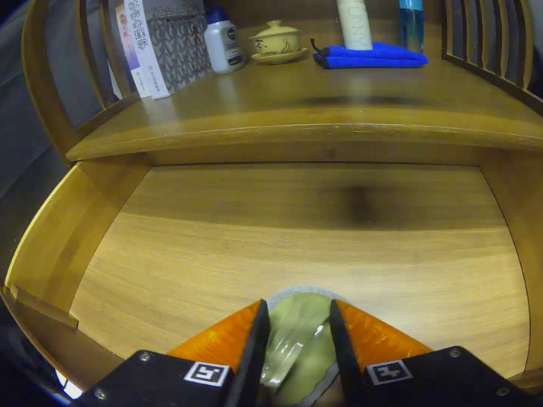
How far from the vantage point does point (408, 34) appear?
24.1cm

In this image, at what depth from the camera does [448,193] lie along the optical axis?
21.7 cm

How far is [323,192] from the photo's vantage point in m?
0.255

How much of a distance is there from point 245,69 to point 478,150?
342 mm

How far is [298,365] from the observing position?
0.103 meters

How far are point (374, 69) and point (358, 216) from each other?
0.666 feet

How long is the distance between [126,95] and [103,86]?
0.055 metres

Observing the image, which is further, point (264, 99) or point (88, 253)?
point (88, 253)

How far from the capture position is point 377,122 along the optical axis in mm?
140

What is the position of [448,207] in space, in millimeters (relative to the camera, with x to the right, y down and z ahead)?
(176, 6, 206)

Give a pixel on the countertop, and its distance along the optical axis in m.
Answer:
[321,108], 0.167 m

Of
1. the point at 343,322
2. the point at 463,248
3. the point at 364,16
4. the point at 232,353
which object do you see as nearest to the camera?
the point at 232,353

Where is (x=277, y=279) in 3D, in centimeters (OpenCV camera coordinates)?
(0.4, 7.0, 19.3)

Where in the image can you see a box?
[167, 33]

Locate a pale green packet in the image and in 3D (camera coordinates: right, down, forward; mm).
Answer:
(298,353), at (12, 90, 107)

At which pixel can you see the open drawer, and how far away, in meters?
(298, 250), 0.210 meters

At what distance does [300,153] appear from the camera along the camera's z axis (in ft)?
0.941

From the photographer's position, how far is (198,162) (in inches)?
13.34

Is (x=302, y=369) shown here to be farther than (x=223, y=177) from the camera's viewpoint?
No

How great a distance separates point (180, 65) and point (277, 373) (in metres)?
0.402

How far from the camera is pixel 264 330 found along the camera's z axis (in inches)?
4.58
